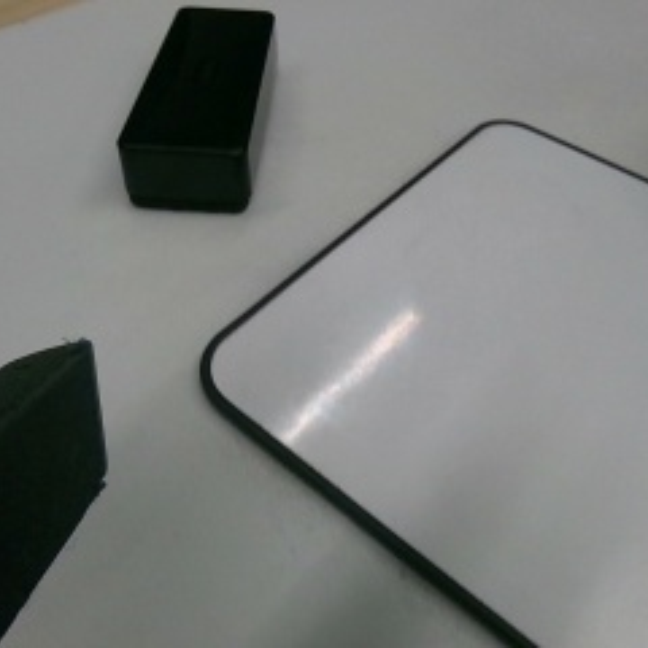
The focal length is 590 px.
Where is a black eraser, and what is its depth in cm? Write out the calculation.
Location: (190, 141)
Edges: (140, 98), (262, 119)
Size in pixels = sqrt((262 - 140)^2 + (119 - 98)^2) = 124 px
Physical size: about 5.1 cm
Distance = focal length * physical size / size in pixels = 590 * 5.1 / 124 = 24.3 cm
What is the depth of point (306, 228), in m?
0.236
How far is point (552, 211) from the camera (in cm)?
24.4
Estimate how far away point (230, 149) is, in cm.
22.0
